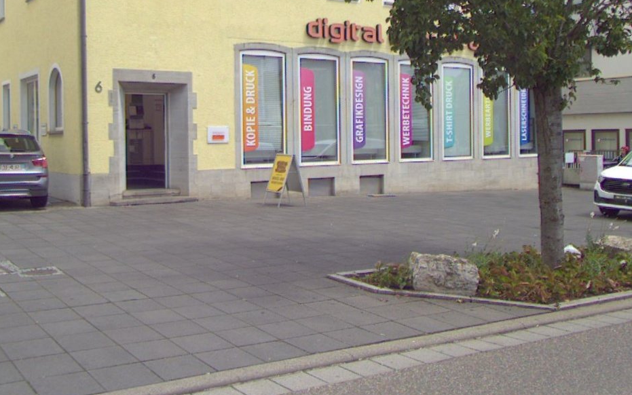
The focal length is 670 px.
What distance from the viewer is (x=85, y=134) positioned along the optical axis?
13.9m

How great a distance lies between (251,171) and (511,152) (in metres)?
10.1

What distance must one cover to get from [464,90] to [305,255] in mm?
14302

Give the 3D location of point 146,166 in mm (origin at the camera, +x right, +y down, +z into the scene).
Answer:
(-4586, -786, 17626)

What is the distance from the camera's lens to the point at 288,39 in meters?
17.1

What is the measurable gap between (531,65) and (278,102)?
9762mm

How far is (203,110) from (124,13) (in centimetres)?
288

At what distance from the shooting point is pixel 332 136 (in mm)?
18263

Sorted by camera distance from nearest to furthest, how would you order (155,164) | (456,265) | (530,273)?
1. (456,265)
2. (530,273)
3. (155,164)

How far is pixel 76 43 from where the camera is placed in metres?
13.6

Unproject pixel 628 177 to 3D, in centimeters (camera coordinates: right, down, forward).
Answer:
(639, -45, 1502)

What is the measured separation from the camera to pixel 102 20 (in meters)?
13.9

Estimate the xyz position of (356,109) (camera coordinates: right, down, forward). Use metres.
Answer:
(1.07, -2.35, 18.72)

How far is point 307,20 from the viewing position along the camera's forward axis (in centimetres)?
1730

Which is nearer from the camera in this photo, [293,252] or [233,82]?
[293,252]

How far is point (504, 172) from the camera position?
22.8 metres

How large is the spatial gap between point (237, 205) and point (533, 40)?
26.7ft

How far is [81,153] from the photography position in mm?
13765

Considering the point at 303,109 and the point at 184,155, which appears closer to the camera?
the point at 184,155

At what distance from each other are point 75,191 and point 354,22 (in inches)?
348

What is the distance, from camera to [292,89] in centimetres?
1725

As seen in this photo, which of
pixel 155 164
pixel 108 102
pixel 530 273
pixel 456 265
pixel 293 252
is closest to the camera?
pixel 456 265
